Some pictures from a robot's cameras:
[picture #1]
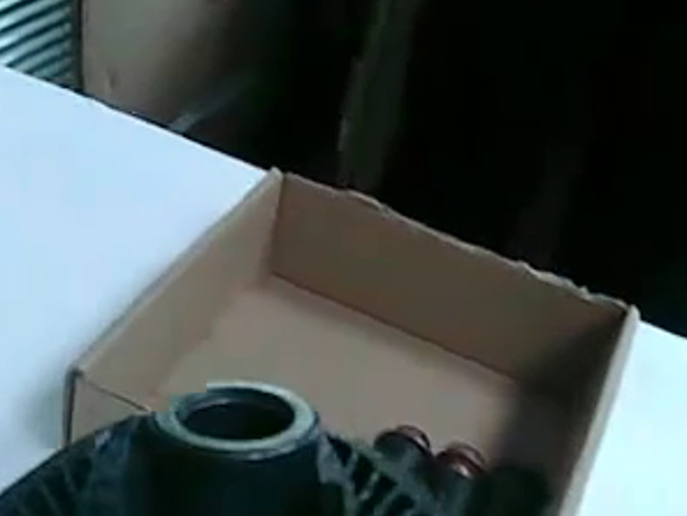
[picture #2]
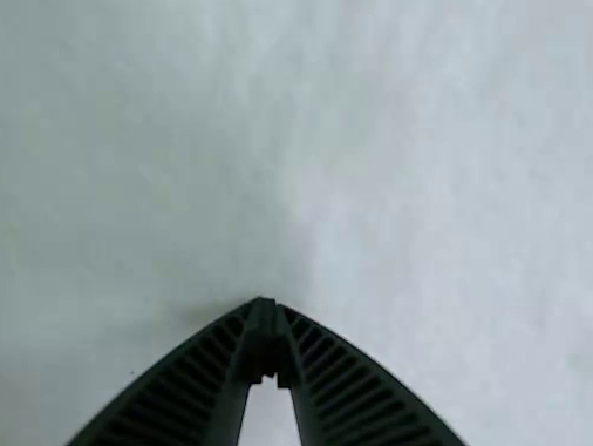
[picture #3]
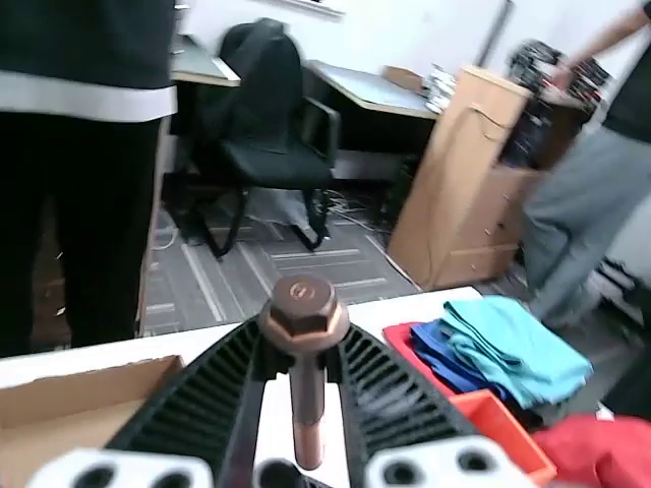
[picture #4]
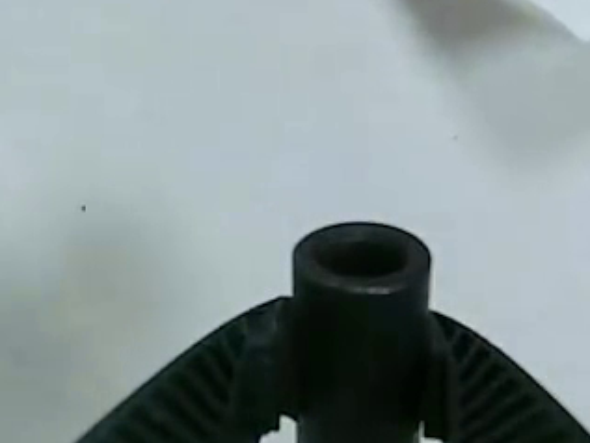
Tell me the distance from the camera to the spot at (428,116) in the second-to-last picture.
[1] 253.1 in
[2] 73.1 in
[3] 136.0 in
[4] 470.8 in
[2]
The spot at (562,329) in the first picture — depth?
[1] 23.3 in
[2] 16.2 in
[2]
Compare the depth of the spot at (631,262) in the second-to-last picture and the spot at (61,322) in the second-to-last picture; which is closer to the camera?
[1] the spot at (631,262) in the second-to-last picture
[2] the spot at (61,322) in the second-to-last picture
[2]
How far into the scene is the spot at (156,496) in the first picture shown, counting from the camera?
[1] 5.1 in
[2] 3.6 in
[1]
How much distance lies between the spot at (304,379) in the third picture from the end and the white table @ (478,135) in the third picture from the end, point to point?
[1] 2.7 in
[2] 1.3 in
[1]
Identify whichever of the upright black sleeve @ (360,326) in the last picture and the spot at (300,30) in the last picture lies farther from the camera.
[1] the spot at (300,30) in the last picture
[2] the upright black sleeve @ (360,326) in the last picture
[1]
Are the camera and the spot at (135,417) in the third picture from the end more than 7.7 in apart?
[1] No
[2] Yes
[1]
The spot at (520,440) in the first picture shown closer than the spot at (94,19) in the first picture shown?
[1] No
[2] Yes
[2]
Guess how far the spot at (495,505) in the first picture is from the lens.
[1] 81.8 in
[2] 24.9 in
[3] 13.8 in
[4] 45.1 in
[3]
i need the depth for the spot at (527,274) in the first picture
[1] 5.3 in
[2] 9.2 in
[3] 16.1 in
[3]
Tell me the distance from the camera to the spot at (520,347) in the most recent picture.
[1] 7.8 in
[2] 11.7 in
[1]
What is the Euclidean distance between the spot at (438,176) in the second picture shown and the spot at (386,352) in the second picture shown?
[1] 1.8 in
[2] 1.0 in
[1]
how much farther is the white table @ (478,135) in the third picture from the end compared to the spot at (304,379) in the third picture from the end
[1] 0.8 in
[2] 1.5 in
[1]
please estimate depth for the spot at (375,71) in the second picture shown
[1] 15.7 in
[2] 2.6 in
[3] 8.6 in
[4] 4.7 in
[4]
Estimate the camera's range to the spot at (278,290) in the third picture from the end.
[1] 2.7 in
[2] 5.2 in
[2]
